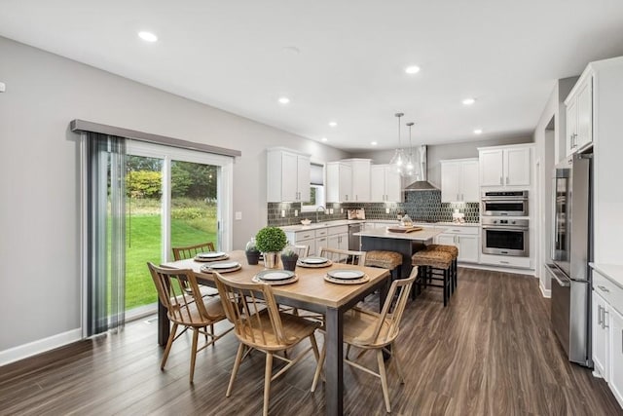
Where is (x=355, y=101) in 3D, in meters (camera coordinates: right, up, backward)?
(0.60, 1.44, -4.20)

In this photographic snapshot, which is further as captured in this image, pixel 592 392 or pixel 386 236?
pixel 386 236

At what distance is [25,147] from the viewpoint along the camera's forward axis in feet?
8.87

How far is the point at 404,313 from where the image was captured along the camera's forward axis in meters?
3.82

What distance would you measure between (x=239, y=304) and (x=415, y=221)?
5.36m

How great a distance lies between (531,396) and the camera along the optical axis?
2197mm

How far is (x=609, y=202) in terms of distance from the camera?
94.5 inches

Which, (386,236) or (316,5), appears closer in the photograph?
(316,5)

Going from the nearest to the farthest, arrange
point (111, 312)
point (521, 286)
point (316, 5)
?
point (316, 5) < point (111, 312) < point (521, 286)

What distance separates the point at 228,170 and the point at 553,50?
156 inches

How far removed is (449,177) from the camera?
6.78 meters

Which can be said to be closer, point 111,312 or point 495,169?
point 111,312

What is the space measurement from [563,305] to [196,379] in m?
3.24

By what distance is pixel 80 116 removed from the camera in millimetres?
3029

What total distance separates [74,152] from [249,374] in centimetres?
265

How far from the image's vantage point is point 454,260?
15.9ft

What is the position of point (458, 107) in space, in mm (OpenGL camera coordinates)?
(2106, 1432, -4414)

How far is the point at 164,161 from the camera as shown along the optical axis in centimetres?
386

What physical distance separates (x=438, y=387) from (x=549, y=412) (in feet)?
2.21

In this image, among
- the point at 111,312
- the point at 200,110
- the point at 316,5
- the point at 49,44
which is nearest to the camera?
the point at 316,5

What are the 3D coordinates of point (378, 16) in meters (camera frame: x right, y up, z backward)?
(0.49, 1.40, -2.26)

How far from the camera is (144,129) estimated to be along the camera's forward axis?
355 cm

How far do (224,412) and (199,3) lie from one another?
276 centimetres
